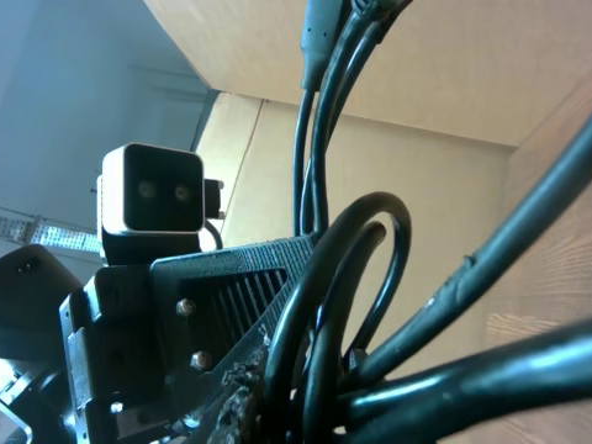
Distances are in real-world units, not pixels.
how far is it the spot at x=429, y=285 to the spot at x=4, y=153
Reply in plain English.
From the spot at x=429, y=285 to the spot at x=4, y=153 it is 226 centimetres.
So how far away from us is the spot at x=4, y=153 in this picture? Reply in plain English.
From the viewpoint of this photo, the spot at x=4, y=153 is 216 centimetres away.
In terms of distance to the camera, which is greater: the spot at x=429, y=285 or the spot at x=194, y=84? Reply in plain English.
Given the spot at x=429, y=285 and the spot at x=194, y=84, the farther one from the lens is the spot at x=194, y=84.
between the spot at x=401, y=299 and the spot at x=575, y=257 which is further from camera
Reply in plain English.
Of the spot at x=401, y=299 and the spot at x=575, y=257, the one sitting further away is the spot at x=401, y=299.
depth check: the spot at x=534, y=30 vs the spot at x=421, y=185, which is farther
Reply in plain English.
When the spot at x=534, y=30 and the spot at x=421, y=185 are compared by camera distance, the farther is the spot at x=421, y=185.
